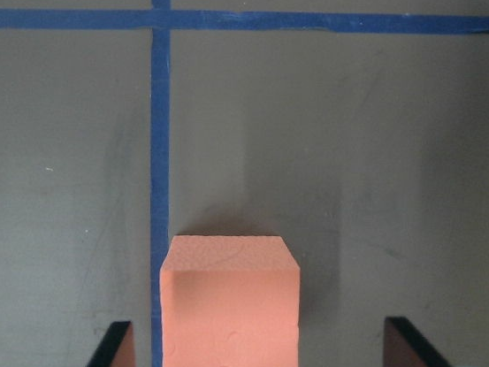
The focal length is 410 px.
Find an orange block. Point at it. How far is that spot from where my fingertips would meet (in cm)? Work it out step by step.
Where the fingertips would meet: at (256, 328), depth ≈ 16.0 cm
Orange block: at (230, 289), depth ≈ 16.7 cm
Forward = object depth - fingertip depth = 16.7 - 16.0 = 0.7 cm
Right of the fingertips ≈ -1.0 cm
Down from the fingertips ≈ -1.4 cm
Straight-line distance = sqrt(forward^2 + right^2 + down^2) = sqrt(0.7^2 + (-1.0)^2 + (-1.4)^2) = 1.9 cm
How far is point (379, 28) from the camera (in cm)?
21.2
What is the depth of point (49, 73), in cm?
21.3
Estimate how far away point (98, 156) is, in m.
0.218
